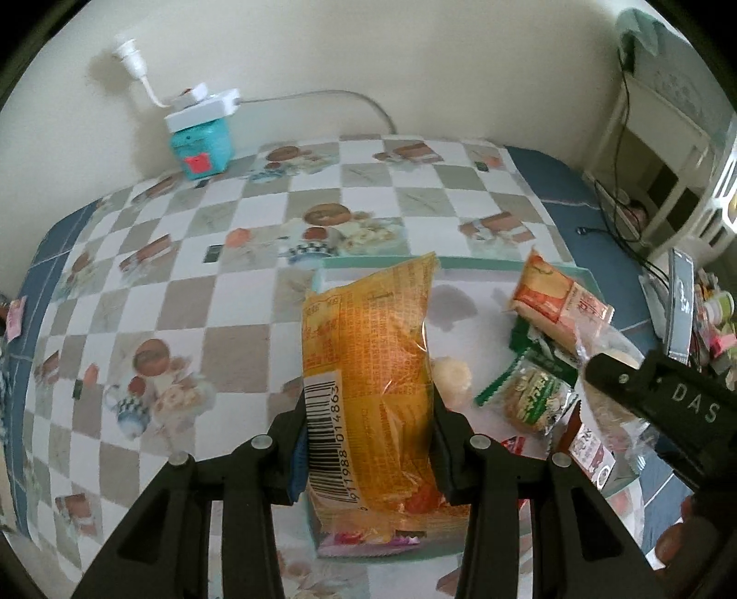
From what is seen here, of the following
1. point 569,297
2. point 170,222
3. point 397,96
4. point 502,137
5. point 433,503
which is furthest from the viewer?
point 502,137

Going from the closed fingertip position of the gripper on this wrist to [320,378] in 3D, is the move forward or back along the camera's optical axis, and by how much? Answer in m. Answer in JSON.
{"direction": "back", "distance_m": 0.038}

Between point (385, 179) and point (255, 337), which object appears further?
point (385, 179)

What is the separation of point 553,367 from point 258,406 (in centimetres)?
25.2

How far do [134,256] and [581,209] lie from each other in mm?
689

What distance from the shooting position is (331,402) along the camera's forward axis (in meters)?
0.089

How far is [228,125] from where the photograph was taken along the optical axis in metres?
0.347

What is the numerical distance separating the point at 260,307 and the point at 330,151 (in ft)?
0.916

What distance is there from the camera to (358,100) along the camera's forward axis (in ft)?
1.163

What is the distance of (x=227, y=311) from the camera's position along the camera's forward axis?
0.245 m

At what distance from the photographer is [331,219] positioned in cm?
30.3

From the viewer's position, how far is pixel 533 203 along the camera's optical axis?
0.337m

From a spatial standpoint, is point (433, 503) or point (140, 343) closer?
point (433, 503)

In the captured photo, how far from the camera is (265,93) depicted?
315mm

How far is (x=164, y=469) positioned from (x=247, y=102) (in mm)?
483

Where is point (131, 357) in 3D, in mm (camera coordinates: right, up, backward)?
(-246, -43, -217)

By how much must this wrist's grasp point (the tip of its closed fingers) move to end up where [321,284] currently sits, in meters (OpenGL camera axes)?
(-0.040, 0.062, -0.114)

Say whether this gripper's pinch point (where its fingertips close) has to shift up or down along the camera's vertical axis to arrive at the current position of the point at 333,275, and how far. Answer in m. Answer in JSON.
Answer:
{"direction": "up", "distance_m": 0.071}

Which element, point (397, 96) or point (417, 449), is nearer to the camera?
point (417, 449)

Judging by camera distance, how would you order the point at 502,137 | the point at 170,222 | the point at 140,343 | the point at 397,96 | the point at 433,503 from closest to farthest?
the point at 433,503 → the point at 140,343 → the point at 170,222 → the point at 397,96 → the point at 502,137

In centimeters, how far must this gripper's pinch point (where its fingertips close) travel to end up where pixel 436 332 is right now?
12.4

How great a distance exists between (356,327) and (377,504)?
0.063 m

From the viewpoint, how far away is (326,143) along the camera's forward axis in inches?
15.25

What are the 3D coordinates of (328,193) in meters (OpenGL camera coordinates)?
(-0.048, 0.153, -0.327)

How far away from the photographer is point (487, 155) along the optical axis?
0.385 meters

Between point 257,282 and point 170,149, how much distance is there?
372mm

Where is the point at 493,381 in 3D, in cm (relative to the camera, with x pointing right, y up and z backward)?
(10.6, -5.5, -21.6)
